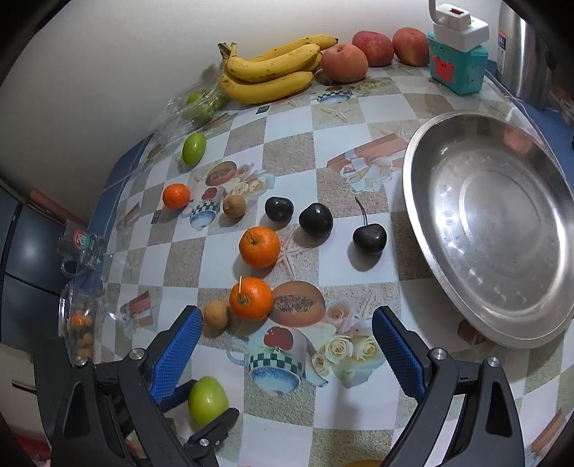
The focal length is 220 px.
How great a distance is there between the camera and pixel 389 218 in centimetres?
17.7

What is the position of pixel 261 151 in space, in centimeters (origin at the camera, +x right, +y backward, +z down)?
(-3.1, -26.4, -12.3)

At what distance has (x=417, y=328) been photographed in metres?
0.138

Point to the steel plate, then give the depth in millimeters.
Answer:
(413, 201), 141 millimeters

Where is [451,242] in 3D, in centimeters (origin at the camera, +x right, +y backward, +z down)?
(14.0, -14.7, -0.4)

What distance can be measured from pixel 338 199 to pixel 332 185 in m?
0.018

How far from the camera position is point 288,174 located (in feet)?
0.773

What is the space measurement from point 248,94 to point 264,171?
17.5cm

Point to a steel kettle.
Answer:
(527, 54)

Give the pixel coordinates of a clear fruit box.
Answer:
(79, 323)

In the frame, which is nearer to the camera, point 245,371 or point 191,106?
point 245,371

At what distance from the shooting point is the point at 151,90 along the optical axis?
1.254 ft

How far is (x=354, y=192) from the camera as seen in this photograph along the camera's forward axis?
0.198 metres

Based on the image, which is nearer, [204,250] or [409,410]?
[409,410]

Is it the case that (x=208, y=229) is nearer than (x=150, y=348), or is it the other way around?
(x=150, y=348)

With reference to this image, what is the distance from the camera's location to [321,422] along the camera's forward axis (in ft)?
0.445

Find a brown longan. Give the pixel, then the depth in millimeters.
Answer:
[216, 314], 184 millimeters

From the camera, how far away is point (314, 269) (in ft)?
0.616

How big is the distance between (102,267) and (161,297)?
0.259 m

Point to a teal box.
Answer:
[457, 68]

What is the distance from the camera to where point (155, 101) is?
16.35 inches

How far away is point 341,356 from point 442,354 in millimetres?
101
